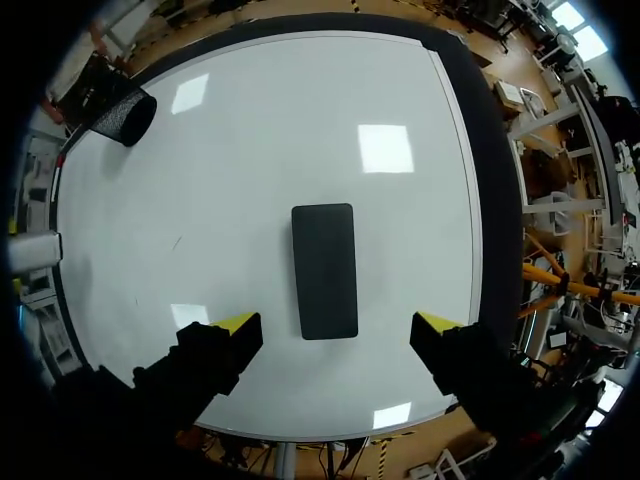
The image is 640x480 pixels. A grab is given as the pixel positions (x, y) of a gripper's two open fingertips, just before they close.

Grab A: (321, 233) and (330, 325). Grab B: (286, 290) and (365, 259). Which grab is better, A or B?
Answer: B

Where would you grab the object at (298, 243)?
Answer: [[286, 271], [362, 266]]

